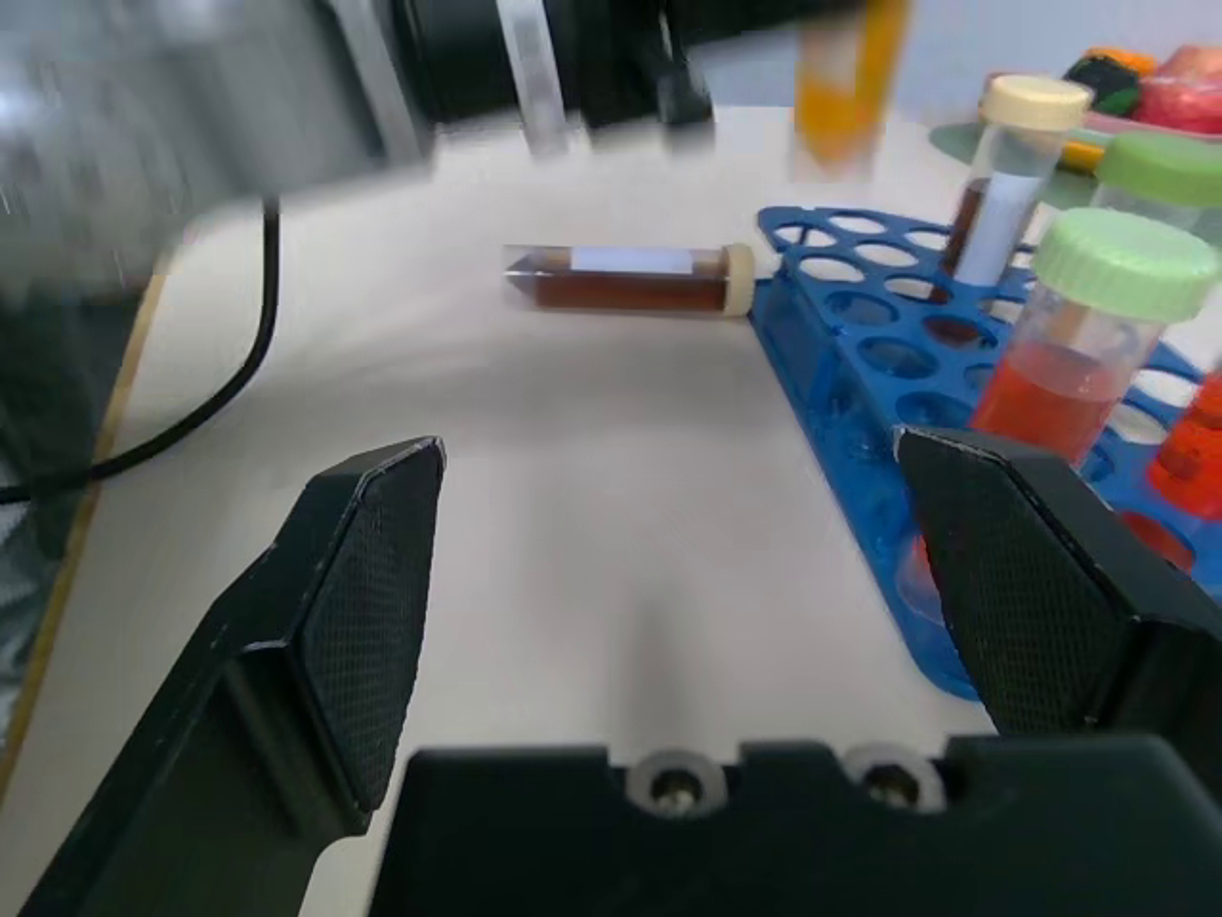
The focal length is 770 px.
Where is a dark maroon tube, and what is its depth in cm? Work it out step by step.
Location: (631, 277)
Endpoints: (508, 281), (753, 281)
Size in pixels = 753 − 508 = 245 px
Actual size ≈ 10.6 cm
Depth = focal length × actual size ÷ size in pixels = 770 × 10.6 ÷ 245 = 33.3 cm
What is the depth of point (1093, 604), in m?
0.07
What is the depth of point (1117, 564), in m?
0.07
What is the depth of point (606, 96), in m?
0.19
